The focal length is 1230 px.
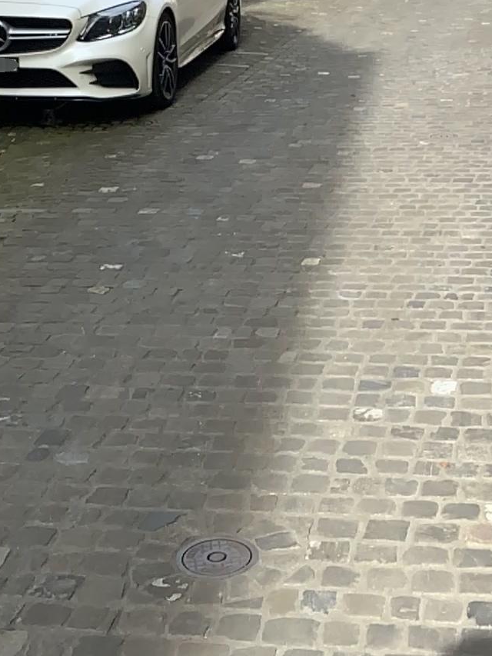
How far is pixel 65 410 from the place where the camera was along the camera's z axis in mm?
3639

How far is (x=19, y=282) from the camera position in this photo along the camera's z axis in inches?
184

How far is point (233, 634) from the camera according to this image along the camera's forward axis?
2.59 metres

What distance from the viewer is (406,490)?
3096 mm

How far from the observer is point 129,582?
110 inches

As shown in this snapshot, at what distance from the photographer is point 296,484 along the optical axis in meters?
3.16

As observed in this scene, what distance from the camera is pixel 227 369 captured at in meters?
3.84
